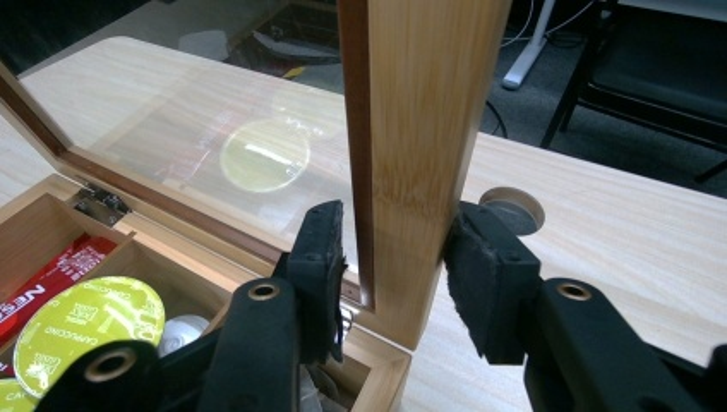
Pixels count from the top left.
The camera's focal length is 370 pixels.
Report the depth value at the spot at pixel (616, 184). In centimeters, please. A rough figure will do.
I'd estimate 31 cm.
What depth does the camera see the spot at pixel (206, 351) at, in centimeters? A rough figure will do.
About 6 cm.
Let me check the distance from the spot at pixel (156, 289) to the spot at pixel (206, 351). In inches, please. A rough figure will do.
7 in or so.
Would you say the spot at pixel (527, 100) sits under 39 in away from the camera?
no
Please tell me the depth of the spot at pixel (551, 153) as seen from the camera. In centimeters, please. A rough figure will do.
Estimated at 33 cm.
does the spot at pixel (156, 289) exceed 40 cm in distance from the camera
no
